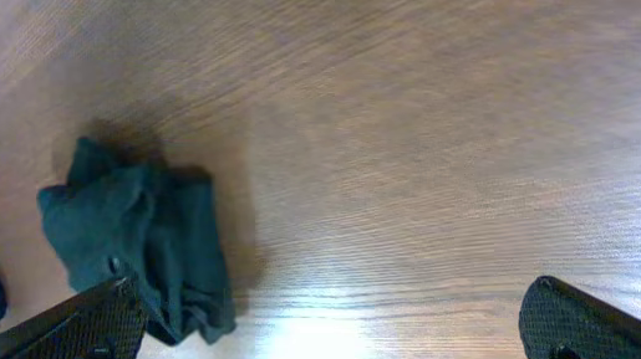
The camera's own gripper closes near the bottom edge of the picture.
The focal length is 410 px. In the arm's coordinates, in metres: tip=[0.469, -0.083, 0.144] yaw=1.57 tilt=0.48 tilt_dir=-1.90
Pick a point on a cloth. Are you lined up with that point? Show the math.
Cloth: at (128, 216)
Where the gripper would land: (452, 196)
Offset right in the image ≈ -0.212 m
Offset up in the image ≈ -0.029 m
Image right, in the arm's axes = (cos(yaw), sin(yaw)) = (cos(1.57), sin(1.57)) = (0.001, 1.000)
Image up, in the arm's axes = (-sin(yaw), cos(yaw)) = (-1.000, 0.001)
Move = offset right * image right + offset up * image up = -0.212 * (0.001, 1.000) + (-0.029) * (-1.000, 0.001) = (0.029, -0.212) m
New position = tip + move = (0.469, -0.083) + (0.029, -0.212) = (0.498, -0.295) m
Distance to move = sqrt(0.029^2 + (-0.212)^2) = 0.214 m
Lined up (within 0.02 m)? 0.214 >= 0.02, so no
